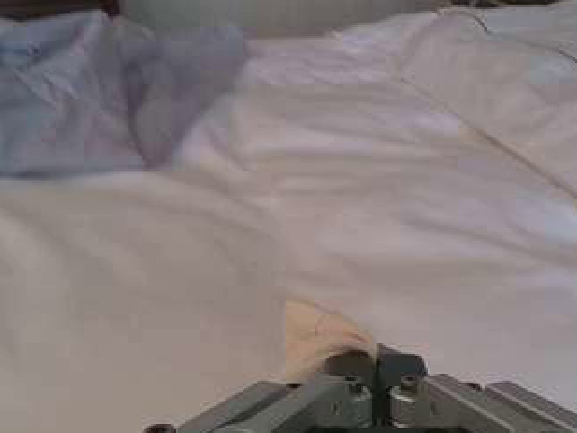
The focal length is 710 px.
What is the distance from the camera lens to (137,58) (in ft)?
3.037

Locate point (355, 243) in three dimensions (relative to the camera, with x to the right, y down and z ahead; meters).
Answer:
(0.053, 0.021, 0.553)

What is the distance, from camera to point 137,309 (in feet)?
1.600

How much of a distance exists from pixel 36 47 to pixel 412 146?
0.470 m

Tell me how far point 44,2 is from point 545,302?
8.154ft

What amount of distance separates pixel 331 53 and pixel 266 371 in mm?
921

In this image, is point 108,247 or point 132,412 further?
point 108,247

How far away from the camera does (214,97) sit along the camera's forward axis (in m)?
0.954

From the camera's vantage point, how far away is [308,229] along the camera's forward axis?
1.933 ft

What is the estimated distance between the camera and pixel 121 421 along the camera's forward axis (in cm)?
39.3

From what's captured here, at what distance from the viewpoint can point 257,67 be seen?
3.669 feet

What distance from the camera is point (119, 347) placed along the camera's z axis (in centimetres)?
45.0

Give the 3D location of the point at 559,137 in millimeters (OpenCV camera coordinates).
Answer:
(260, -76, 657)

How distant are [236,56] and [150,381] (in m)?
0.812

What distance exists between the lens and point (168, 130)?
0.804m

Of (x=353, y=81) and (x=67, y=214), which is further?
(x=353, y=81)

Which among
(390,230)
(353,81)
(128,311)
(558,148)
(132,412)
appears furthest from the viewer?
(353,81)

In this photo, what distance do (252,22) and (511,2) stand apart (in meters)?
1.607

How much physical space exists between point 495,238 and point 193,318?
0.239 meters

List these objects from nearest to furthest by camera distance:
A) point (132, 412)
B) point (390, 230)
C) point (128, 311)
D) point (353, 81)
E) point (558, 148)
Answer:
point (132, 412) < point (128, 311) < point (390, 230) < point (558, 148) < point (353, 81)

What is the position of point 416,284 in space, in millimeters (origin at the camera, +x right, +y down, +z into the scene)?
(90, 48, 490)

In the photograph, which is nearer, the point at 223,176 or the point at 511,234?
the point at 511,234

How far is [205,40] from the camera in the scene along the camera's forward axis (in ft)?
3.823
